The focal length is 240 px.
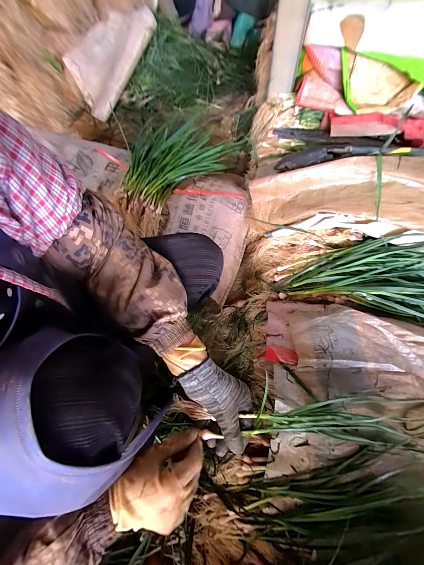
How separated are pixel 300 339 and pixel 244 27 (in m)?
1.95

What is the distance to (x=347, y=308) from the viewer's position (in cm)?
53.2

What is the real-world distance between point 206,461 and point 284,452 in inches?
6.02

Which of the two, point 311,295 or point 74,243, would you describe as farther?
point 311,295

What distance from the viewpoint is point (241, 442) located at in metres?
0.34

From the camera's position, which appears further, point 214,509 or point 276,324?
point 276,324

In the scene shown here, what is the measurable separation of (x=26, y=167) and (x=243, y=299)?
1.846 ft

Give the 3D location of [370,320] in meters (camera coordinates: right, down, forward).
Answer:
(0.342, 0.083, 0.519)

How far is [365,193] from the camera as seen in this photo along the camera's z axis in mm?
582

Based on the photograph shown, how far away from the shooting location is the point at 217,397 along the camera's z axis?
0.32 metres

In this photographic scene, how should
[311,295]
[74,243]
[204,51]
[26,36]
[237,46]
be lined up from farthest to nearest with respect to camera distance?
[237,46], [204,51], [26,36], [311,295], [74,243]

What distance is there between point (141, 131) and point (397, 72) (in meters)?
1.07

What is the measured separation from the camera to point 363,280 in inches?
23.45

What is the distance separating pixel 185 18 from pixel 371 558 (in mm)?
2178

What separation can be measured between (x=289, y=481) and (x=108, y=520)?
28.7 cm

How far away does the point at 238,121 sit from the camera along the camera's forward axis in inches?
42.08

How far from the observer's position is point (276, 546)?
0.37m

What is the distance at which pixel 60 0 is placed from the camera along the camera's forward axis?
1047 millimetres

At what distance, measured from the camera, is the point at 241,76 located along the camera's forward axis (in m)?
1.40

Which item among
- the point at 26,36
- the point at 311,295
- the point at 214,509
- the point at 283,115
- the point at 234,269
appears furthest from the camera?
the point at 26,36

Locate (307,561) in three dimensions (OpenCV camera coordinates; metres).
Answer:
(0.141, 0.412, 0.354)

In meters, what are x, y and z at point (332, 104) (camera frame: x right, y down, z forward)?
(0.374, -0.554, 0.745)

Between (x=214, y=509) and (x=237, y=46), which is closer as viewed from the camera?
(x=214, y=509)
